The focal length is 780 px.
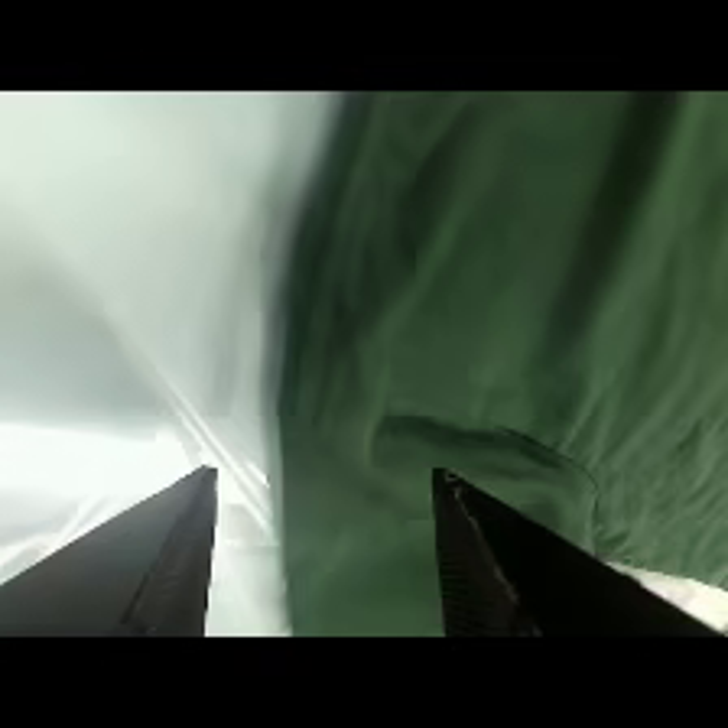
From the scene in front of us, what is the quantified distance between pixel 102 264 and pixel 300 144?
4.7 cm

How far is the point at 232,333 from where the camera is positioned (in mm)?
180

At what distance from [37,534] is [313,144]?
0.356 feet

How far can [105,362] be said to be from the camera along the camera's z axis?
164mm

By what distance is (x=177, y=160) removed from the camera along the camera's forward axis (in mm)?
146

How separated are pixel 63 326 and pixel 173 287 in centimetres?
2.3

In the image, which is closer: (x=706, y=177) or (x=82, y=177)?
(x=82, y=177)

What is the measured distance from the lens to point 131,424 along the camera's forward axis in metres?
0.177

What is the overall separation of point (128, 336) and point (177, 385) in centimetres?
2.0

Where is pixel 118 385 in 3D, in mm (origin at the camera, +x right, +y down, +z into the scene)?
(-48, 2, 169)

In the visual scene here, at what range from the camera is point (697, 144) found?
0.777ft

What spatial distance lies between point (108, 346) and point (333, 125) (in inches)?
2.58

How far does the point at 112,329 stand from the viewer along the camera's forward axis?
0.160 metres

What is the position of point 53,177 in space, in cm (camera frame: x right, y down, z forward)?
(-5.0, -3.5, 13.5)

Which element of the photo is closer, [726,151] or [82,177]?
[82,177]

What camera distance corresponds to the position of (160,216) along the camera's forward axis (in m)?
0.151

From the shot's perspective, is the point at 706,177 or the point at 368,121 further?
the point at 706,177

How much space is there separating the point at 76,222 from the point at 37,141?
0.017 meters

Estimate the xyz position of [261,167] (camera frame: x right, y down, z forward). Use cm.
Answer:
(-1.6, -4.2, 15.8)

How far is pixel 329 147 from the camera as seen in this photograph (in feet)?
0.543

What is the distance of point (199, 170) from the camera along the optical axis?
0.150 metres
